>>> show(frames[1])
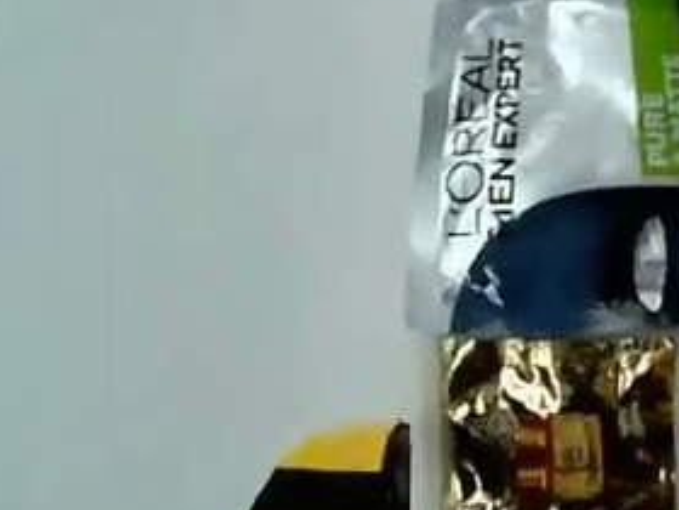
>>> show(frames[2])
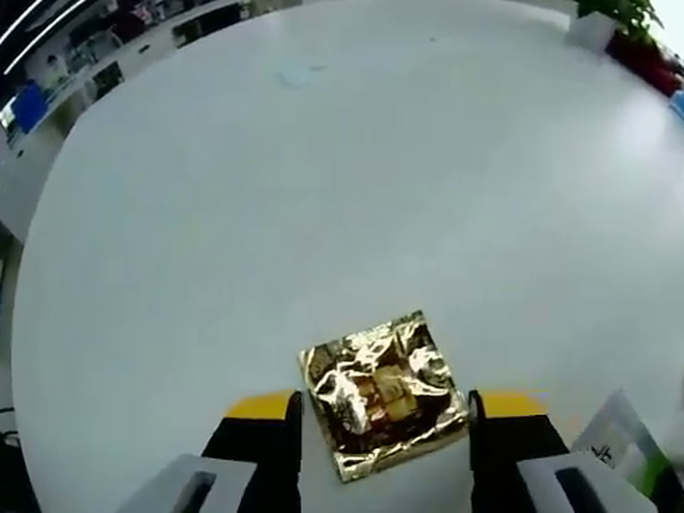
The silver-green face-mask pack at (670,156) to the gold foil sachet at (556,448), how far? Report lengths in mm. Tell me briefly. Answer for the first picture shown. 86 mm or so.
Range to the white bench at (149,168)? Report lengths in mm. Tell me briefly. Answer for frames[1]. 195 mm.
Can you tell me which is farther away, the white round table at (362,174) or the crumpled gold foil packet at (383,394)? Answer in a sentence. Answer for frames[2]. My answer is the white round table.
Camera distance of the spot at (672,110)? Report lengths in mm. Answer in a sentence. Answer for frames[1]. The camera is 117 mm from the spot at (672,110).
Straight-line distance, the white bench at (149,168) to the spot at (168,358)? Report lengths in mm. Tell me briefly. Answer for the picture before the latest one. Close to 72 mm.
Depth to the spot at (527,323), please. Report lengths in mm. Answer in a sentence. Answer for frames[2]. I'd say 124 mm.
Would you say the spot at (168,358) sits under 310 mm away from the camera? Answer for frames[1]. yes
